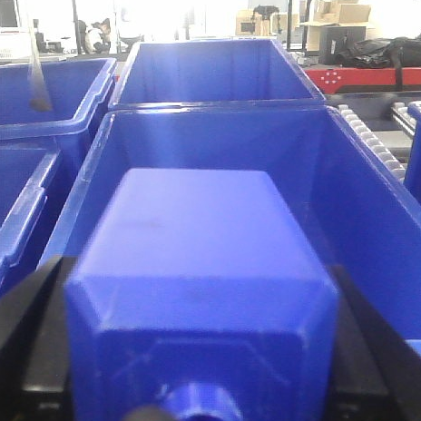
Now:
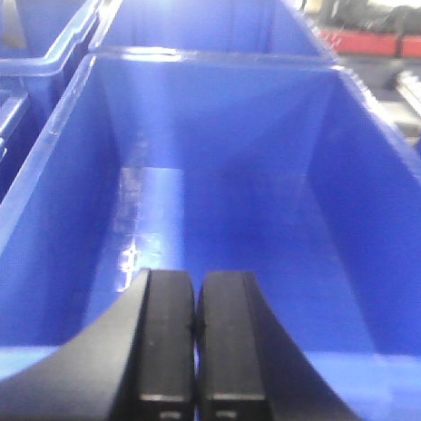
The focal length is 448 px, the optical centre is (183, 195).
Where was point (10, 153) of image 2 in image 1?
[50, 200]
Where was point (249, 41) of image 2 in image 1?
[250, 86]
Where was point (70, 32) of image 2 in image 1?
[92, 95]
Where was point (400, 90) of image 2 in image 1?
[397, 118]
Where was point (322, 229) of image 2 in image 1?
[327, 249]
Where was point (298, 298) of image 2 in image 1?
hidden
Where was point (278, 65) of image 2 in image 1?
[273, 108]
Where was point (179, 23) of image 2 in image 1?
[185, 76]
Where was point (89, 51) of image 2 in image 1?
[108, 109]
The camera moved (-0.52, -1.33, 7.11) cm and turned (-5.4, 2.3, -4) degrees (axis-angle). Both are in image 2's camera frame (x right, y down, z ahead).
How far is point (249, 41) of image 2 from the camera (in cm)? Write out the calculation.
Match in image 1: (250, 86)
Lens distortion: small
Without the rotation = (250, 86) rotated by (5.4, -2.3, 4) degrees = (242, 45)
Shift in x = 242 - 249 = -7 px, too small to triangulate
Depth ≈ 101.2 cm
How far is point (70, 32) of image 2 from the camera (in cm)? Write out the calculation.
Match in image 1: (92, 95)
Lens distortion: small
Without the rotation = (92, 95) rotated by (5.4, -2.3, 4) degrees = (79, 41)
Shift in x = 79 - 70 = 9 px, too small to triangulate
Depth ≈ 57.4 cm
